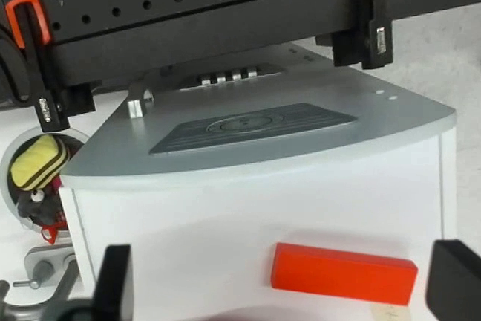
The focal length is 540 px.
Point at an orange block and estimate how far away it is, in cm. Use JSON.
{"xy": [312, 270], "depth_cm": 36.5}
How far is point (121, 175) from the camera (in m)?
0.33
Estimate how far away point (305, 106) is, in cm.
41.4
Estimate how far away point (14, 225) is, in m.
0.80
